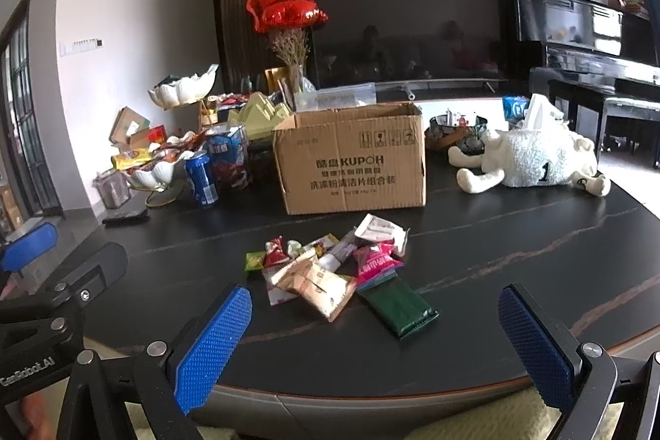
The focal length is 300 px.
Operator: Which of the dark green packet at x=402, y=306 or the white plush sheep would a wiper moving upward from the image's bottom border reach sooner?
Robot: the dark green packet
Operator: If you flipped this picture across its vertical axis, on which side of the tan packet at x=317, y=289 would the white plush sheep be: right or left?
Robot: left
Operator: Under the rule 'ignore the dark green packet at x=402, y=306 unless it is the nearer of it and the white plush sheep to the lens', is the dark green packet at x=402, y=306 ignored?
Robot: no
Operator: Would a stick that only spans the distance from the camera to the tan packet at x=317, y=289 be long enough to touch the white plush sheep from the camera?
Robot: no
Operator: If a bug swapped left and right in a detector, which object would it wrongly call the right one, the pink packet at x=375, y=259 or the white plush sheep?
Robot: the pink packet
